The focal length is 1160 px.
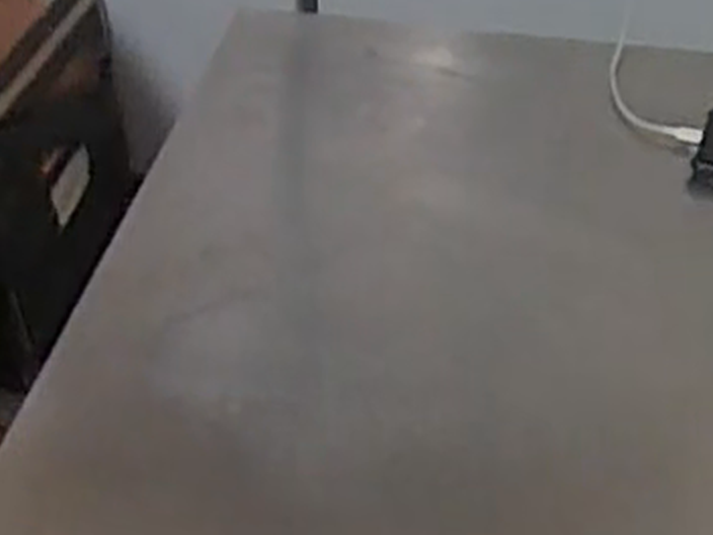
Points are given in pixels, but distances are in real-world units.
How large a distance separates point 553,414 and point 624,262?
0.374 feet

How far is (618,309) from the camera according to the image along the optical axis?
0.738 metres

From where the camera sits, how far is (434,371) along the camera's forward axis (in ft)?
2.505

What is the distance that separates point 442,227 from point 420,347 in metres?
0.087

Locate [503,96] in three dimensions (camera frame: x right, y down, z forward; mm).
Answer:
(111, -130, 875)

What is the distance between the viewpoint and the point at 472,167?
2.651 feet

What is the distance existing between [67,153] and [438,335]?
3.936 feet

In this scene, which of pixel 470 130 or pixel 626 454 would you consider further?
pixel 470 130

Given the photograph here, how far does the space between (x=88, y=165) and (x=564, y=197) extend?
1.224m

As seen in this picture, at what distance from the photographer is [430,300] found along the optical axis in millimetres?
783

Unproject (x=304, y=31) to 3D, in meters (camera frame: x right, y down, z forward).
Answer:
(-0.045, -0.208, 1.029)

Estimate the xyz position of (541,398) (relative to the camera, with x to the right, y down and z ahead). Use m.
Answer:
(0.117, 0.083, 0.726)

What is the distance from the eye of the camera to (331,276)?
2.695 ft

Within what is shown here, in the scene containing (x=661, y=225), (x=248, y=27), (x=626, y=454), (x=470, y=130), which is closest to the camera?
(x=626, y=454)

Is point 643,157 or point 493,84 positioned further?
point 493,84

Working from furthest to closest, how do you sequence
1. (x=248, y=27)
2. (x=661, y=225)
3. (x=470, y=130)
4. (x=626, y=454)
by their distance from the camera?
(x=248, y=27), (x=470, y=130), (x=661, y=225), (x=626, y=454)

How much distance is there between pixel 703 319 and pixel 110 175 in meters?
1.328

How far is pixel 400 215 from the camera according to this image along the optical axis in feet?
2.698

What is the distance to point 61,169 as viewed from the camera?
72.35 inches

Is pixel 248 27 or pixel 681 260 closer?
pixel 681 260

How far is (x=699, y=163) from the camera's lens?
0.782 meters

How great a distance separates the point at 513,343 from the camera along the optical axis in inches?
29.58

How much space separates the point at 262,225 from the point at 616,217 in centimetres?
25.8
